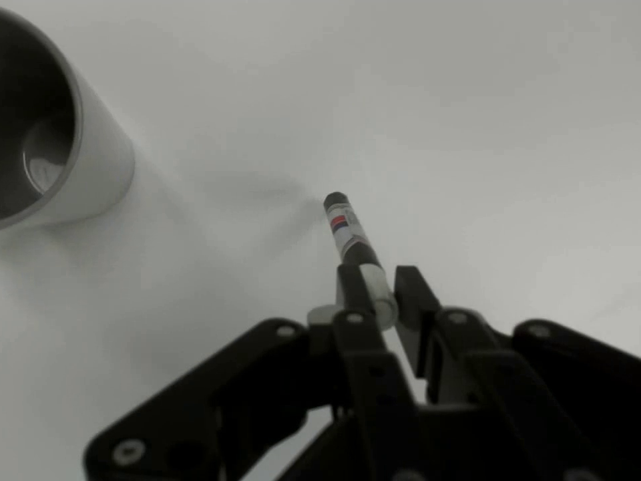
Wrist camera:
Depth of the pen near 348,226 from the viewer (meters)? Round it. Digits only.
0.22
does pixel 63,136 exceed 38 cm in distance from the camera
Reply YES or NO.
NO
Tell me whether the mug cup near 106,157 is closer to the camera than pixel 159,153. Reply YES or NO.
YES
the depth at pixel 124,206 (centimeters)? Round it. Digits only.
31
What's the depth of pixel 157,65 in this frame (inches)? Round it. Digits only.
12
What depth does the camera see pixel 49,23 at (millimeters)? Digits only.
294
